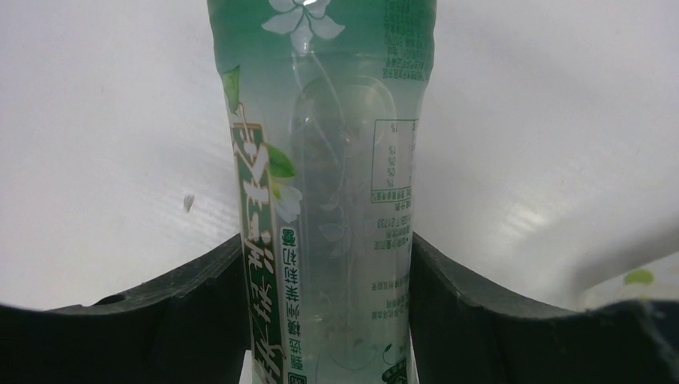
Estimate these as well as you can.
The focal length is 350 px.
From where the picture was taken, the surface at (524, 158) is about 15.3 cm away.
From where the picture was taken, the surface at (531, 194) is about 15.7 cm away.
From where the picture was taken, the surface at (131, 270) is about 15.6 cm away.
From where the picture was taken, the surface at (513, 174) is about 15.4 cm away.
From where the picture was taken, the surface at (456, 225) is about 15.9 cm away.
From where the picture was taken, the surface at (391, 197) is about 9.1 cm away.
Seen from the camera, the surface at (182, 351) lies at a depth of 7.0 cm.
